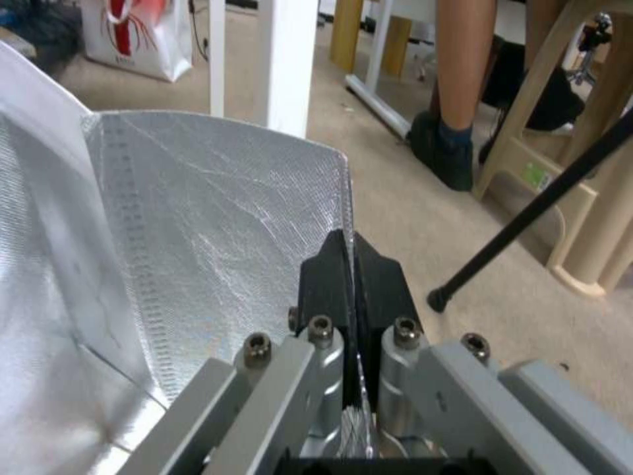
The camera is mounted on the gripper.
[request] Ranking the spot at (x=159, y=43) and the spot at (x=435, y=249) by distance from the camera, which comes out farther? Tell me briefly.
[reply] It would be the spot at (x=159, y=43).
[request] Which is closer: the spot at (x=198, y=45), the spot at (x=259, y=299)? Tell me briefly.
[reply] The spot at (x=259, y=299), by the look of it.
[request] depth from camera for the spot at (x=192, y=60)
I need it in mm. Tell me briefly.
[reply] It's 1333 mm away.
[request] I'm wondering how far the spot at (x=192, y=60) is from the spot at (x=198, y=45). I need it in mm. Tell me briefly.
[reply] approx 196 mm
[request] Which one is closer to the lens, the spot at (x=123, y=26) or the spot at (x=394, y=202), in this image? Tell me briefly.
[reply] The spot at (x=394, y=202) is the nearer one.
